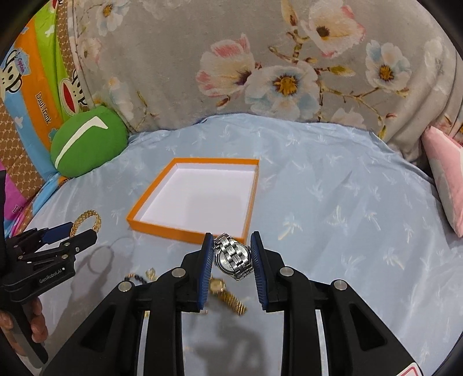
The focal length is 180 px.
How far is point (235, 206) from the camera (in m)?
0.32
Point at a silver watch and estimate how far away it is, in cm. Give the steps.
Pixel: (233, 257)
Edges: (222, 271), (241, 242)
Apparent size = √((241 − 222)² + (271 − 242)²) = 35 px
Physical size ≈ 2.5 cm
Depth = focal length × physical size / apparent size = 180 × 2.5 / 35 = 12.9 cm
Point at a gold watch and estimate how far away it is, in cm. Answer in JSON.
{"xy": [228, 294], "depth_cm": 19.2}
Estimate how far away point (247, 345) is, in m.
0.14
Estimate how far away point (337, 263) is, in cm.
20.9
